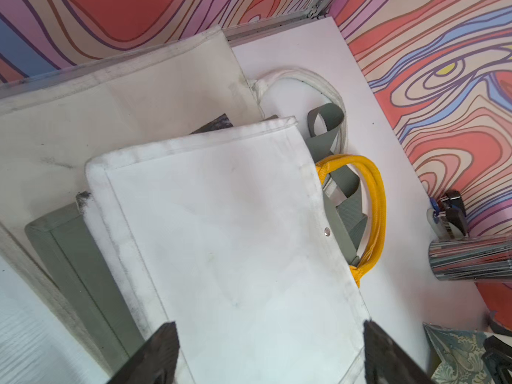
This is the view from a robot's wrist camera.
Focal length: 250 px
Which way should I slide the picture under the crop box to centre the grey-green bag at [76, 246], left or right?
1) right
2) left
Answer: 1) right
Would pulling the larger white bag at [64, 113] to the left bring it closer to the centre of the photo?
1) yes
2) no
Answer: 2) no
